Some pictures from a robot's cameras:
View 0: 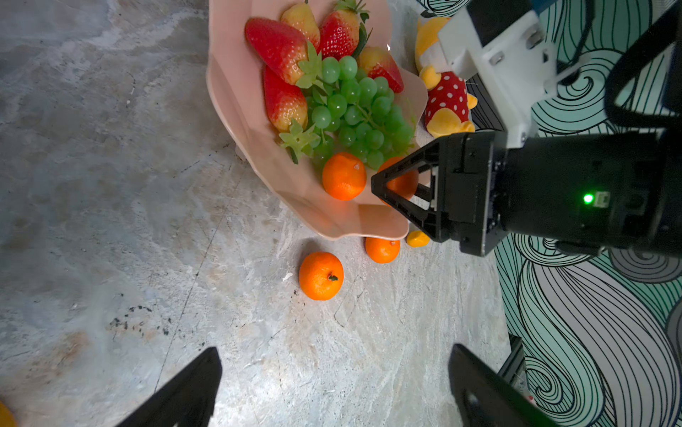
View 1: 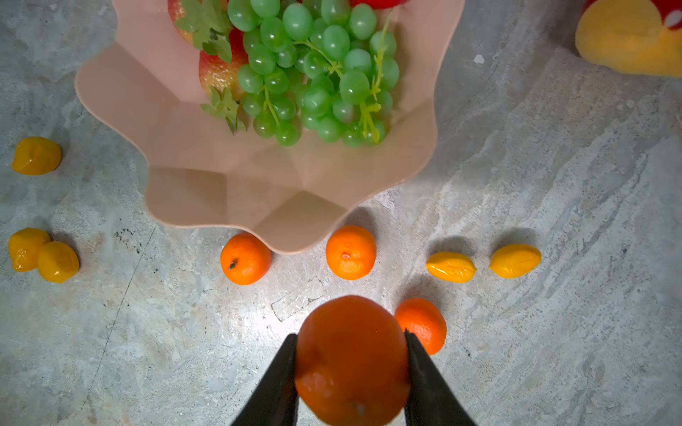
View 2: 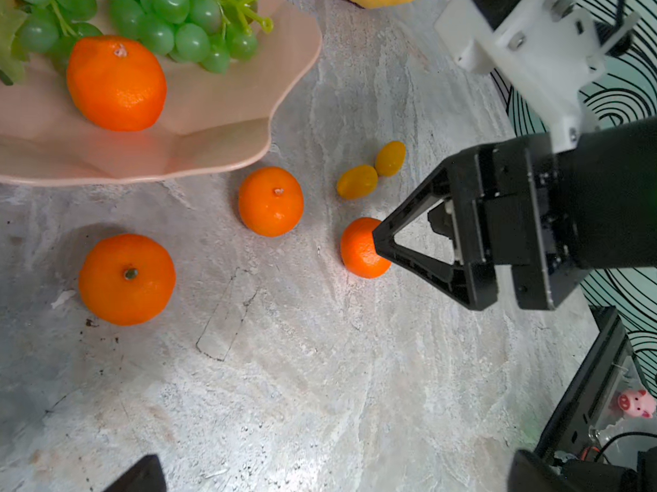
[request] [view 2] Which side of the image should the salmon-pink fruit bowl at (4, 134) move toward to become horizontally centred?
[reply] right
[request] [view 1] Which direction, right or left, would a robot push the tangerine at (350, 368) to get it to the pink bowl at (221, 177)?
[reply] left
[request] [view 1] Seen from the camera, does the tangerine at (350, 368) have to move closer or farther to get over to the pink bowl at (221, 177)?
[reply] farther
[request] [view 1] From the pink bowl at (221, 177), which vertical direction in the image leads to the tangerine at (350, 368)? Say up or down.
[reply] down
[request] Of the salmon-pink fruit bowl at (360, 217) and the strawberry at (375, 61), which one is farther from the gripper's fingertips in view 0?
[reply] the strawberry
